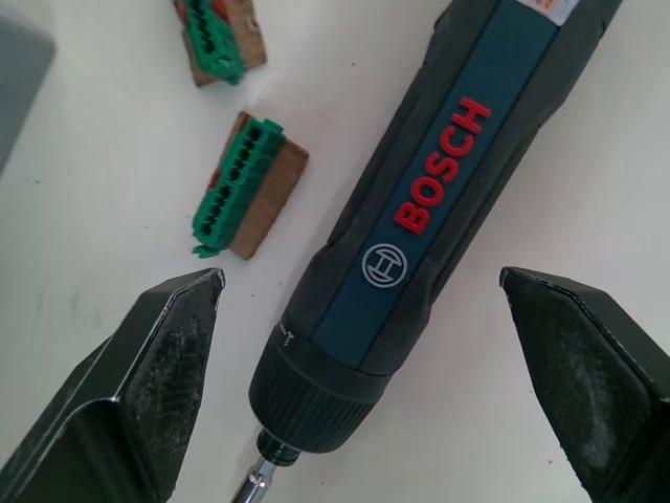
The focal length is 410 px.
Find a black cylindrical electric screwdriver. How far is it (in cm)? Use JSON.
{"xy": [506, 60], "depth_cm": 10.0}
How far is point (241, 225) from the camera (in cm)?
14.3
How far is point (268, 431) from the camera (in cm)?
12.1
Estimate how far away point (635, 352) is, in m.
0.063
